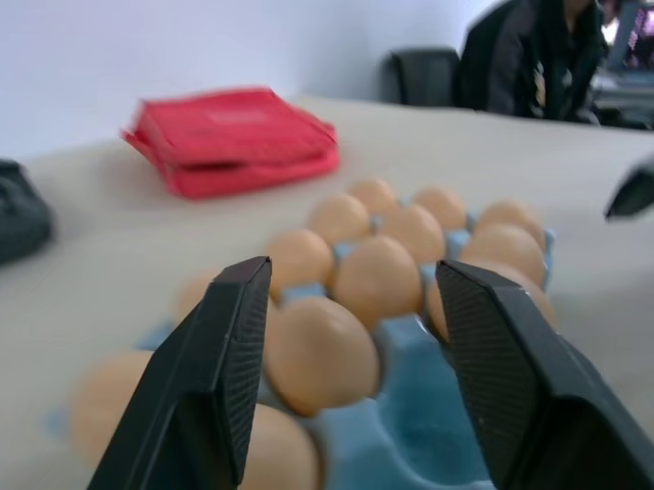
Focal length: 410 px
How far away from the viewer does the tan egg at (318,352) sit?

It's about 12.8 centimetres away.

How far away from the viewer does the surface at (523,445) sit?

It's about 6.5 centimetres away.

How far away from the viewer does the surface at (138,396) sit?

It's about 6.1 centimetres away.

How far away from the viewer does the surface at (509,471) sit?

It's about 6.8 centimetres away.

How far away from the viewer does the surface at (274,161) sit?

It's about 37.3 centimetres away.

